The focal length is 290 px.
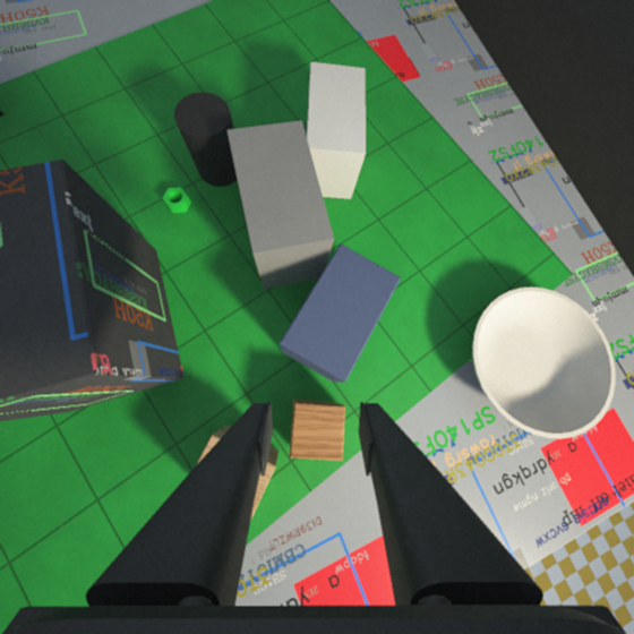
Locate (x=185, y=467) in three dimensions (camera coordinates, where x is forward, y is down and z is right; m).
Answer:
(0.190, 0.098, -0.086)

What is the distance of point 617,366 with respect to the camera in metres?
0.233

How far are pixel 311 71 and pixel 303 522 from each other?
30.9 centimetres

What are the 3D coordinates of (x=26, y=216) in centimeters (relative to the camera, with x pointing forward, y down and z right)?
(12.1, -4.2, -12.1)

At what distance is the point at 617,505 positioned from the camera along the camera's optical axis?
0.688 feet

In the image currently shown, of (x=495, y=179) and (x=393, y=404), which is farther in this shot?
(x=495, y=179)

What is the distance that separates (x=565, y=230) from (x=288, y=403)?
28.2 cm

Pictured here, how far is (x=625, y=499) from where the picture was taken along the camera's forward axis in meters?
0.211

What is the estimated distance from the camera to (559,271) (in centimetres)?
24.6

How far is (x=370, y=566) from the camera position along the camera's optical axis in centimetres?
18.8

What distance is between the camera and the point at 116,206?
225mm

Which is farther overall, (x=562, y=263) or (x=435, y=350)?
(x=562, y=263)

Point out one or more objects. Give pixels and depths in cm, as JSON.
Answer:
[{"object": "box", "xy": [75, 298], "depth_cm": 11.6}, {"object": "nut", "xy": [174, 195], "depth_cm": 22.7}, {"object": "cylinder", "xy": [207, 136], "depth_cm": 18.9}, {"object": "block", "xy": [340, 315], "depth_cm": 16.7}, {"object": "bowl", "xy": [543, 362], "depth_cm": 22.3}]

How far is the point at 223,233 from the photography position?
22.7cm

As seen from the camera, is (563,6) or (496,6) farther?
(496,6)

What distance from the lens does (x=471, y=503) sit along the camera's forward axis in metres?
0.202

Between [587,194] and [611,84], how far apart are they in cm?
10.8

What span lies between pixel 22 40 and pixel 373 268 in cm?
36.7
